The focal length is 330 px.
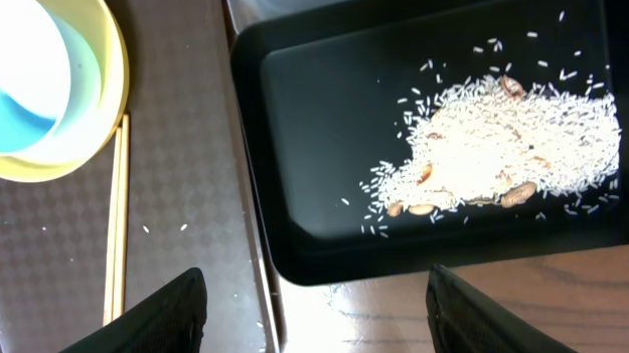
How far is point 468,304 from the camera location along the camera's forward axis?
0.233 ft

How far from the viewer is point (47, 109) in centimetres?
27.8

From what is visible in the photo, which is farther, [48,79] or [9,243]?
[9,243]

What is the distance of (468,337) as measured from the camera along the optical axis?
7.2cm

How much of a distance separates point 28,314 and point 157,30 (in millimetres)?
296

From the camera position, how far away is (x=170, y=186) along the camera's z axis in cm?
27.7

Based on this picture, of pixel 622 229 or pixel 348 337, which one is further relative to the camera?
pixel 348 337

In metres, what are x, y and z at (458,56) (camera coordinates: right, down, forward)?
(0.106, -0.088, 0.239)

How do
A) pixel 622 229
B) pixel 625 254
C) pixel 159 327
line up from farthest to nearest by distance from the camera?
pixel 625 254
pixel 622 229
pixel 159 327

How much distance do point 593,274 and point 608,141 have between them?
10.3 cm

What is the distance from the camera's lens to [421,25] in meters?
0.239

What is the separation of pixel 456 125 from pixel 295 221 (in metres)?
0.146

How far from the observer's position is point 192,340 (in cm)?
8.6

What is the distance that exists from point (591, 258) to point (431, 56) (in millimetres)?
200

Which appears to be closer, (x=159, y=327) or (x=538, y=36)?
(x=159, y=327)

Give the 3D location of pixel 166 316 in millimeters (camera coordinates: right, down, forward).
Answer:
(-32, 31, 71)

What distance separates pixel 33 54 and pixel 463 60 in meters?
0.351

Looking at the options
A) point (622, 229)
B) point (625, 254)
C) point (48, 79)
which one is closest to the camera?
point (622, 229)

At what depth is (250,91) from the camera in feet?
0.807

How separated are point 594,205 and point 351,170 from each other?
7.18 inches

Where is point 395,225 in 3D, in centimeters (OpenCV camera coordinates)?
(6.4, 3.9, 26.2)

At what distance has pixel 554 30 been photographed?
0.231 meters

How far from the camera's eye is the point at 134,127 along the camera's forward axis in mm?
273
